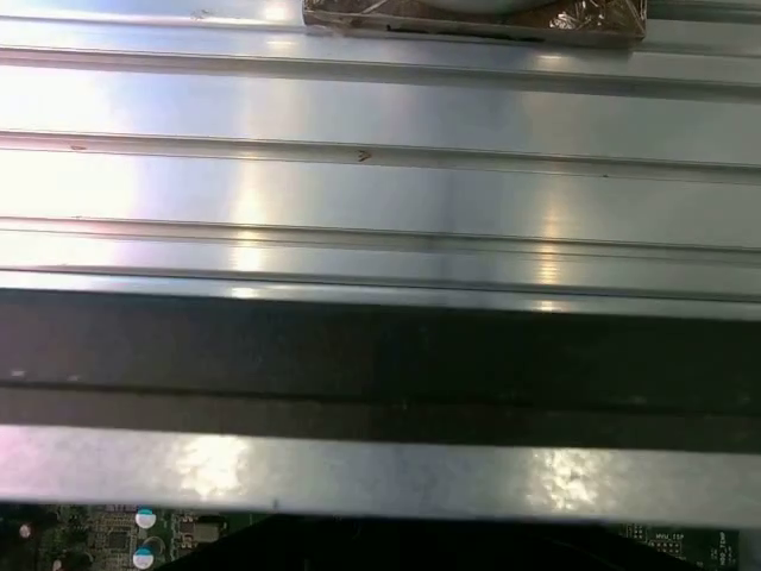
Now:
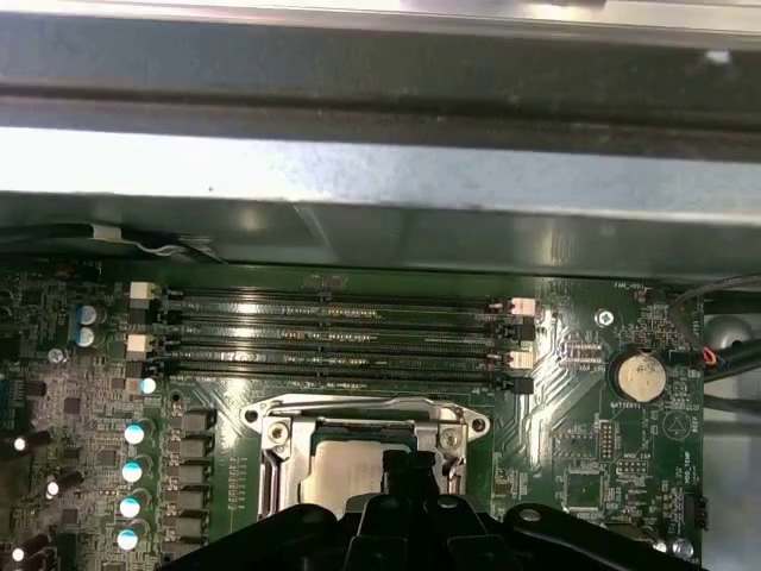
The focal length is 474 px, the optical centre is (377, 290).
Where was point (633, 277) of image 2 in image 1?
hidden
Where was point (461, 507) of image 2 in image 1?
out of view
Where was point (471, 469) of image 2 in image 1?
hidden
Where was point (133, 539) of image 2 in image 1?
out of view
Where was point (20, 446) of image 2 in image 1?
[25, 534]
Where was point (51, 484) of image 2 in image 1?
out of view
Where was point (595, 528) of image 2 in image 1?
on the gripper
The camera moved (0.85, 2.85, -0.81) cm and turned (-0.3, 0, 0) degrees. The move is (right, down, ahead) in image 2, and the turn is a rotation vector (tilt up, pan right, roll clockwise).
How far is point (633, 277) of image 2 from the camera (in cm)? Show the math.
In image 1: hidden, so can't triangulate
Estimated depth ≈ 19.6 cm
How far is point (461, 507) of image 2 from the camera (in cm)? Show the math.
In image 1: out of view, so can't triangulate
Estimated depth ≈ 11.4 cm
